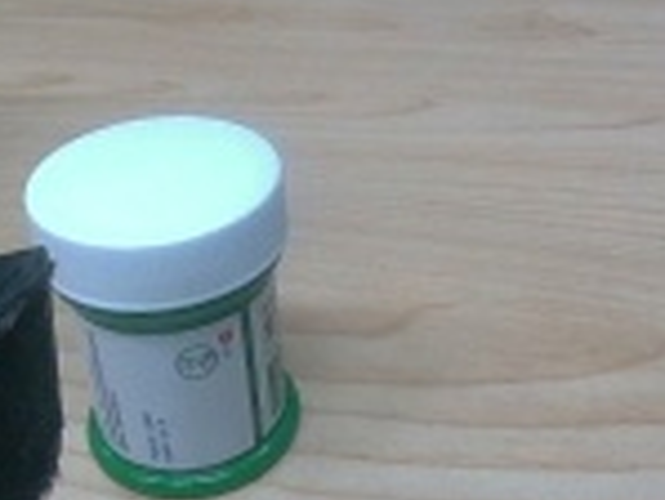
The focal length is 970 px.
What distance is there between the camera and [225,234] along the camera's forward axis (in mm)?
139

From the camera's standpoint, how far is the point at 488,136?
0.266 metres

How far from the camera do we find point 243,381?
0.158 m

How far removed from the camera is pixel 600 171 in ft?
0.812

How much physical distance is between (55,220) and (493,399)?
87mm

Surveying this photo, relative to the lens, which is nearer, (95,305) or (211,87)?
(95,305)

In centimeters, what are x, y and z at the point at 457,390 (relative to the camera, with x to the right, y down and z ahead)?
(2.4, 2.7, 18.4)

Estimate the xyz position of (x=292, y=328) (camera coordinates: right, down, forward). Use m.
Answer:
(-0.008, 0.016, 0.201)

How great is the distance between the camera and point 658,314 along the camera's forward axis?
200 millimetres

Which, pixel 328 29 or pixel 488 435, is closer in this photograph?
pixel 488 435

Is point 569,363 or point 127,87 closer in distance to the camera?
point 569,363

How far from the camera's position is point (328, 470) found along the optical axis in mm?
169

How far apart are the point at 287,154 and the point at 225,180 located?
115 millimetres

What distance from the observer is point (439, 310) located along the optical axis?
20.4cm

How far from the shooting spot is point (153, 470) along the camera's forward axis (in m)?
0.163

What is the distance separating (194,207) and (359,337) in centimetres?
6.6

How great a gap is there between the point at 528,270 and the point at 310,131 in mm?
85

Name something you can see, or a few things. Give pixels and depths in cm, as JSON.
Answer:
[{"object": "small jar", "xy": [167, 305], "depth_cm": 14.1}]
